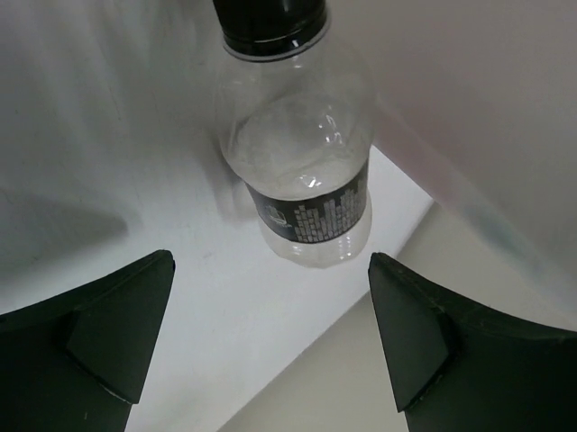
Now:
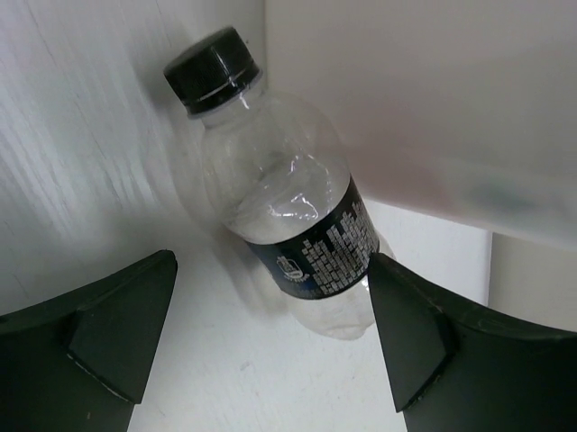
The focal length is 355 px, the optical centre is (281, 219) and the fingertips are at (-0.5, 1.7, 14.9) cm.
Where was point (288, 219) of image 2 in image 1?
[292, 185]
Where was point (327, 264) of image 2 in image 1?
[312, 224]
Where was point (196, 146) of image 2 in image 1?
[218, 57]
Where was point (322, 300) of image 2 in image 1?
[294, 242]
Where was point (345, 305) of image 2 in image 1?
[312, 251]
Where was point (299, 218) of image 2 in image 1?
[304, 187]
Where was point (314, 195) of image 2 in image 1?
[326, 174]
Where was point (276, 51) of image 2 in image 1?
out of view
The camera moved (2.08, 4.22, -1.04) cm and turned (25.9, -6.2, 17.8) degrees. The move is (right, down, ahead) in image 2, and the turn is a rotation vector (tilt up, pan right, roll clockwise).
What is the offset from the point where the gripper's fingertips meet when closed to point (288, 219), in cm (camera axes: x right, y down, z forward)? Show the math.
Match in image 1: (292, 185)
Lens distortion: small
Corrected for the turn = (292, 185) rotated by (-25.9, 6.2, -17.8) degrees = (347, 341)
Parallax in y = 341 - 219 = 122 px
Pixels from centre = 341 - 219 = 122 px
Depth = (focal length · move down - pixels from centre · move ahead) / parallax = (355 · 4.22 - 122 · (-1.04)) / 122 = (1498.1 - (-126.88)) / 122 = 1624.98 / 122 = 13.3 cm
Right of the camera = (x - centre x) · depth / focal length = (288 - 281) · 13.3 / 355 = 0.3 cm
Down from the camera = (y - centre y) · depth / focal length = (219 - 219) · 13.3 / 355 = 0.0 cm
From the fingertips = (right, down, depth) - fingertips = (0.3, 0.0, 13.3) - (-0.5, 1.7, 14.9) = (0.8, -1.7, -1.6) cm
Between the fingers? no
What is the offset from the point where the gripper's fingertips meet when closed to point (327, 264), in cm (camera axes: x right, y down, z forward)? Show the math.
Match in image 1: (312, 224)
Lens distortion: small
Corrected for the turn = (312, 224) rotated by (-25.9, 6.2, -17.8) degrees = (384, 378)
Parallax in y = 378 - 264 = 114 px
Pixels from centre = 378 - 219 = 159 px
Depth = (focal length · move down - pixels from centre · move ahead) / parallax = (355 · 4.22 - 159 · (-1.04)) / 114 = (1498.1 - (-165.36)) / 114 = 1663.46 / 114 = 14.6 cm
Right of the camera = (x - centre x) · depth / focal length = (327 - 281) · 14.6 / 355 = 1.9 cm
Down from the camera = (y - centre y) · depth / focal length = (264 - 219) · 14.6 / 355 = 1.9 cm
From the fingertips = (right, down, depth) - fingertips = (1.9, 1.9, 14.6) - (-0.5, 1.7, 14.9) = (2.4, 0.2, -0.3) cm
Between the fingers? maybe
